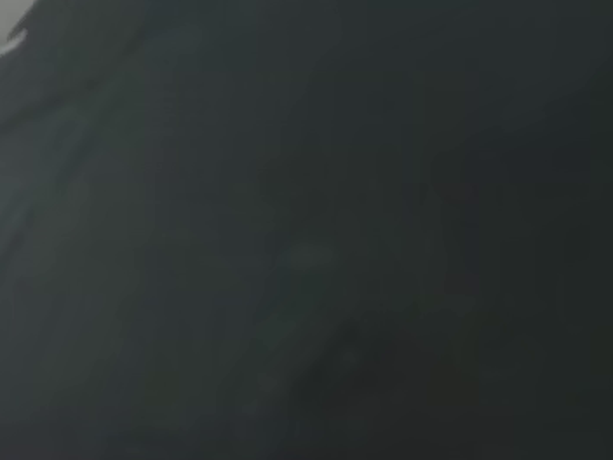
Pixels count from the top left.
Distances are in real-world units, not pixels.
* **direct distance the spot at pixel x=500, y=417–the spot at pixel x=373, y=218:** 0.116 meters
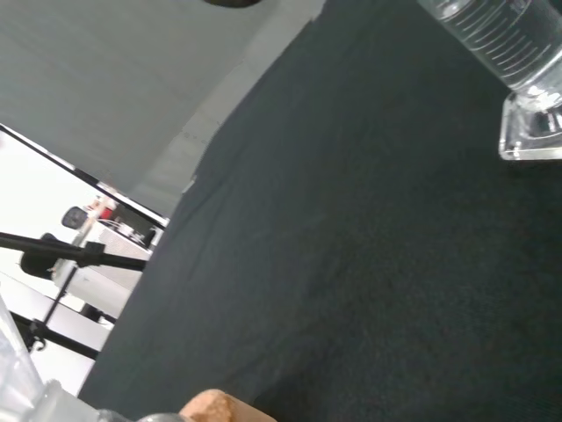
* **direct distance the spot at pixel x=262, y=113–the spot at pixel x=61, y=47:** 1.601 meters
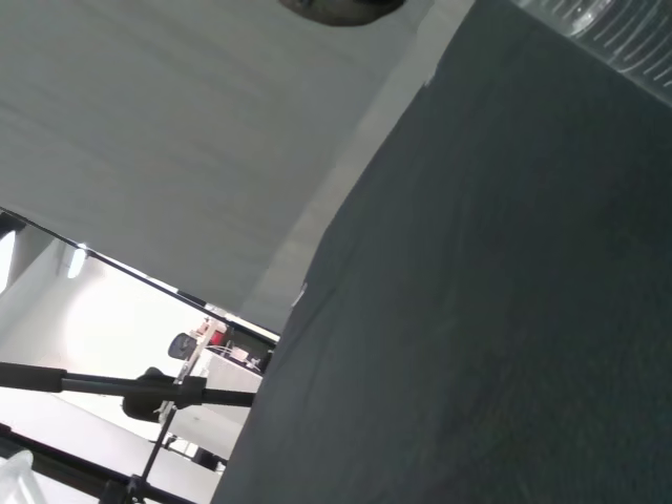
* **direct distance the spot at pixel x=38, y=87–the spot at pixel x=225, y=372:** 1.510 meters
